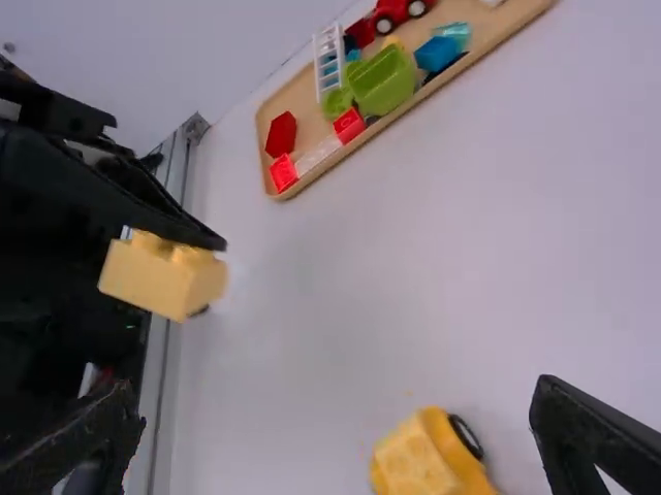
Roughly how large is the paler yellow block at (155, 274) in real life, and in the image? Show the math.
Real size: about 4.3 cm
Edge pixels: (105, 259), (221, 294)
Apparent size = sqrt((221 - 105)^2 + (294 - 259)^2) = 121 px
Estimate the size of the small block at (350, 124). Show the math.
Real size: about 3.1 cm
Edge pixels: (337, 134), (361, 117)
Apparent size = sqrt((361 - 337)^2 + (134 - 117)^2) = 29 px
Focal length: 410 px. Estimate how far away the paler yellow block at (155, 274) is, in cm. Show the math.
Distance = focal length * real size / apparent size = 410 * 4.3 / 121 = 14.6 cm
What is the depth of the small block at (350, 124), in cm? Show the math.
Distance = focal length * real size / apparent size = 410 * 3.1 / 29 = 43.8 cm
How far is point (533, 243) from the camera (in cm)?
27.0
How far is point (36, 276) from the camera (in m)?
0.15
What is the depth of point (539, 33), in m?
0.37
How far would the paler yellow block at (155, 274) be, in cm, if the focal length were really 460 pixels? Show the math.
Distance = focal length * real size / apparent size = 460 * 4.3 / 121 = 16.3 cm
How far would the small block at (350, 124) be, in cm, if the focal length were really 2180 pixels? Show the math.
Distance = focal length * real size / apparent size = 2180 * 3.1 / 29 = 233.0 cm
